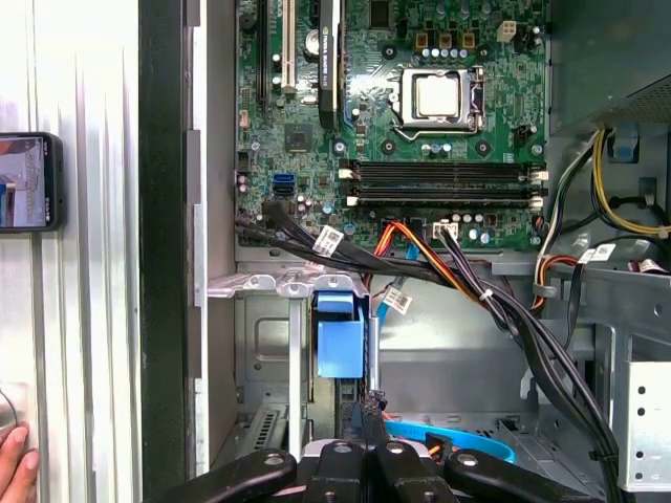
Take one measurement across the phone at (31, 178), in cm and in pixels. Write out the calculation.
True size: about 7.9 cm
Edge pixels: (31, 133), (31, 231)
Size in pixels = 231 - 133 = 98 px
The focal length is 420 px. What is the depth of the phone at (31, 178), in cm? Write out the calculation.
Depth = focal length * true size / size in pixels = 420 * 7.9 / 98 = 33.9 cm
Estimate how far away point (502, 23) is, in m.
0.318
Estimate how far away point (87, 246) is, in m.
0.347
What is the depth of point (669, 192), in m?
0.340
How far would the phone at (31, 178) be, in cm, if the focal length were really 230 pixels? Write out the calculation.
Depth = focal length * true size / size in pixels = 230 * 7.9 / 98 = 18.5 cm
